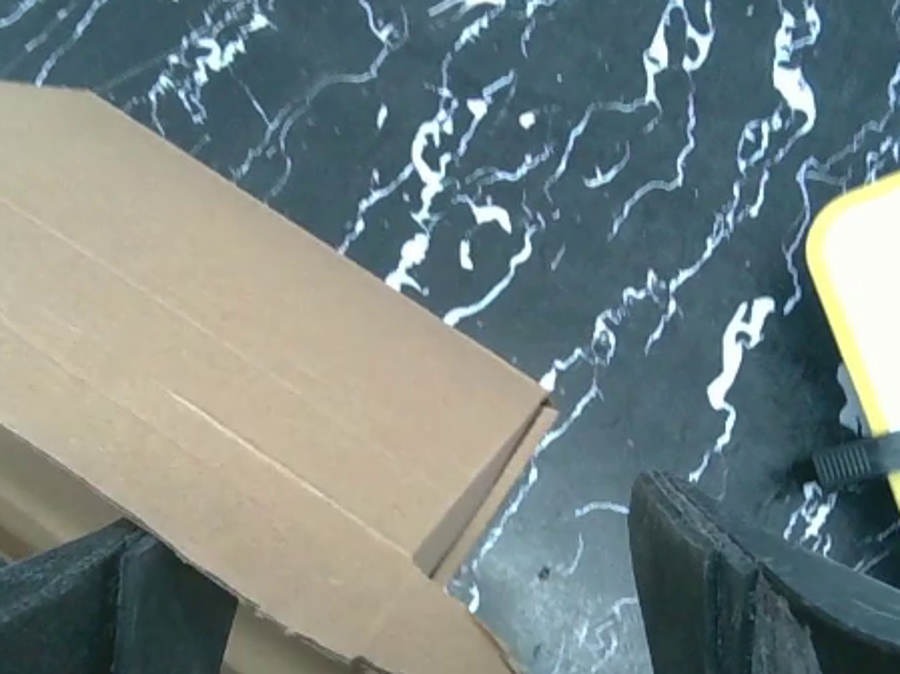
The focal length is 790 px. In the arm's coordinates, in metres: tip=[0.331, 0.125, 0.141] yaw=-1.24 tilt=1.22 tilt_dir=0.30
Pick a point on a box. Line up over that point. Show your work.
Box: at (87, 338)
Spot straight below the gripper: (430, 508)
Offset right in the picture: about -0.068 m
Offset up in the picture: about 0.027 m
Picture right, in the arm's axes = (cos(yaw), sin(yaw)) = (cos(-1.24), sin(-1.24)) = (0.325, -0.946)
Picture up, in the arm's axes = (-sin(yaw), cos(yaw)) = (0.946, 0.325)
Move = offset right * picture right + offset up * picture up = -0.068 * (0.325, -0.946) + 0.027 * (0.946, 0.325) = (0.003, 0.073) m
Target = tip + move = (0.331, 0.125) + (0.003, 0.073) = (0.334, 0.198) m
Distance to move = sqrt(0.003^2 + 0.073^2) = 0.073 m
Lined up to begin with (within 0.02 m)? 0.073 >= 0.02, so no
